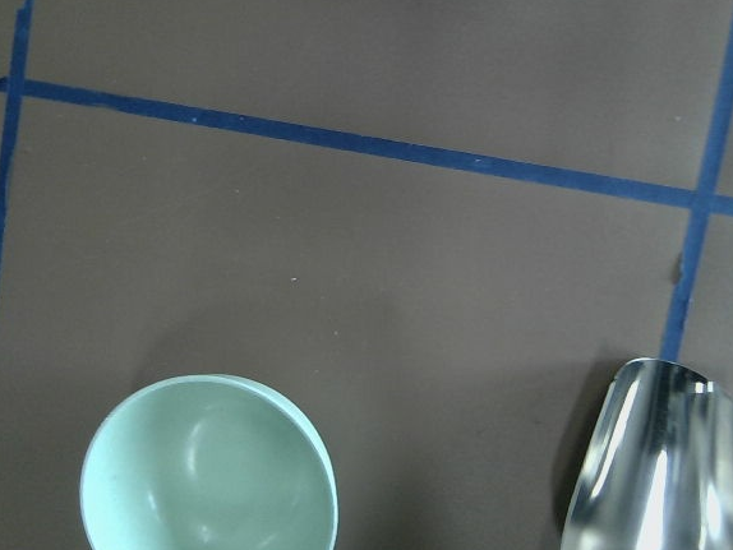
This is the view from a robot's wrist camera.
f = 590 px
Operator: I want to know how far the spot at pixel x=622, y=155 is from the camera. Answer in cm. Return JSON.
Robot: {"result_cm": 31.7}
Operator: The spot at pixel x=466, y=280 is how far from the camera (cm)? Return JSON.
Robot: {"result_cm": 33.3}
Operator: What depth would a depth sensor at the camera report for the spot at pixel x=727, y=364 (cm)? Return JSON.
Robot: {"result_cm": 31.8}
Operator: What is the distance between the spot at pixel x=622, y=296 and the spot at pixel x=183, y=465, measured point to point (cm)? Return JSON.
Robot: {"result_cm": 27.1}
